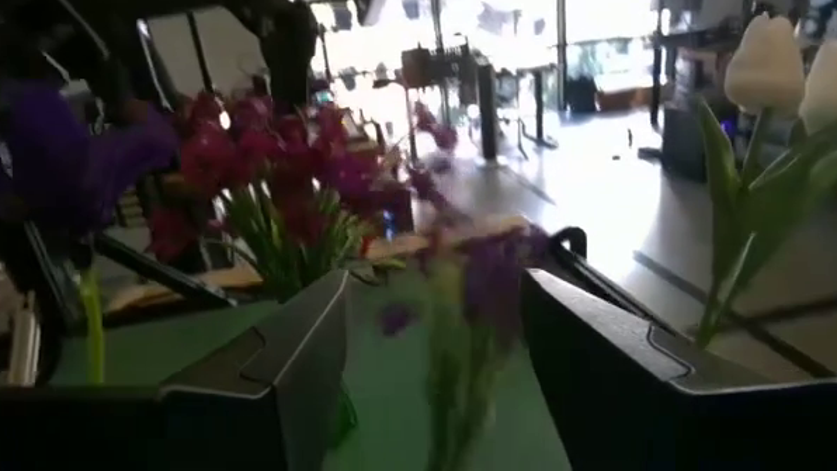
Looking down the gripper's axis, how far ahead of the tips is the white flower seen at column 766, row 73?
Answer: 127 mm.
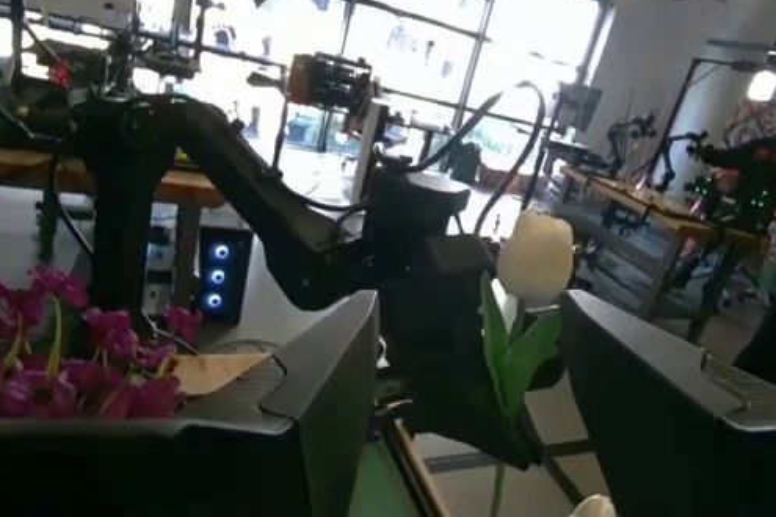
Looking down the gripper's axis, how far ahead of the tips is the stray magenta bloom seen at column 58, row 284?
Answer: 190 mm.
